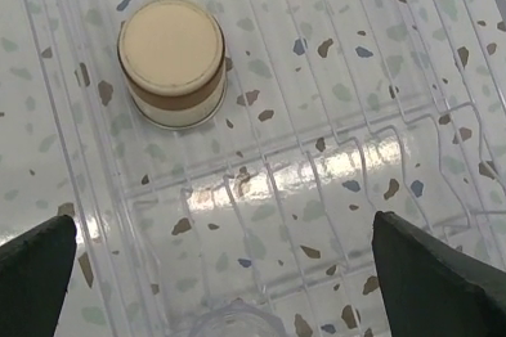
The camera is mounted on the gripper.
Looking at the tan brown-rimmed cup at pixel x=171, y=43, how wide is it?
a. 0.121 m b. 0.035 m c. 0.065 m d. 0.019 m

c

